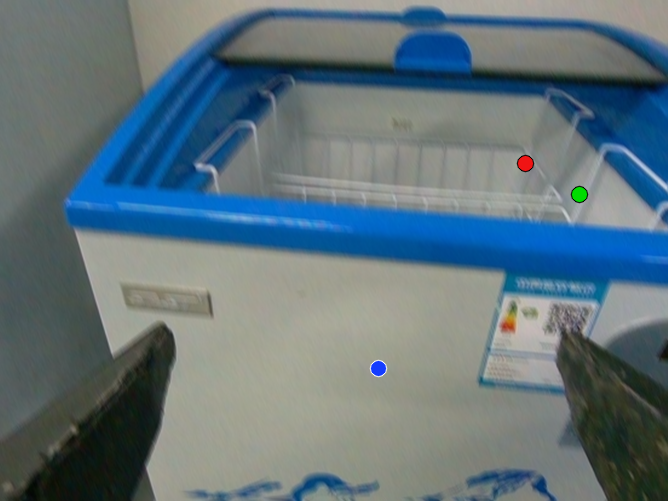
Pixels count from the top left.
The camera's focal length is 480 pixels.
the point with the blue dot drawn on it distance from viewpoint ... 0.374 m
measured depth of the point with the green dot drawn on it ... 0.575 m
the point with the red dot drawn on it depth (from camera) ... 0.785 m
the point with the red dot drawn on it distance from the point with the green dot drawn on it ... 0.223 m
